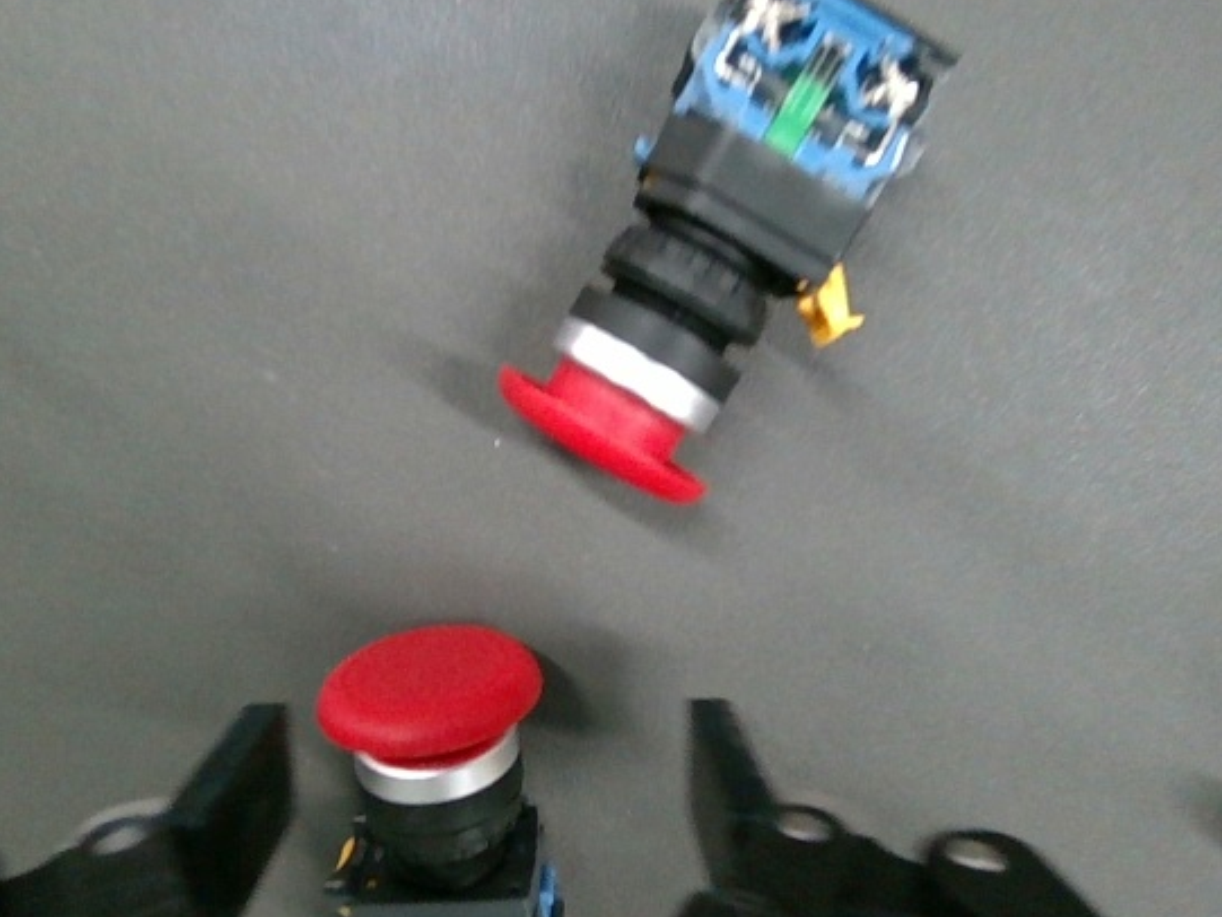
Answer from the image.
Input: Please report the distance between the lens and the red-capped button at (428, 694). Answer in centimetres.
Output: The red-capped button at (428, 694) sits about 14.6 cm away.
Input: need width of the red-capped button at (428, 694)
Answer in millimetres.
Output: Roughly 38 mm.
